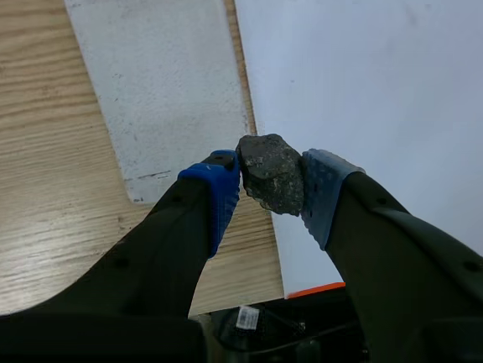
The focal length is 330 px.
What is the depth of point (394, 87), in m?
0.154
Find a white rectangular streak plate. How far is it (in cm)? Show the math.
Pixel: (158, 70)
Endpoints: (95, 92), (233, 50)
Apparent span = sqrt((233 - 95)^2 + (92 - 50)^2) = 144 px
Physical span: about 5.9 cm
Depth = focal length * physical span / apparent span = 330 * 5.9 / 144 = 13.5 cm
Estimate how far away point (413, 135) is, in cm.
16.2
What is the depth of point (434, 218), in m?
0.176
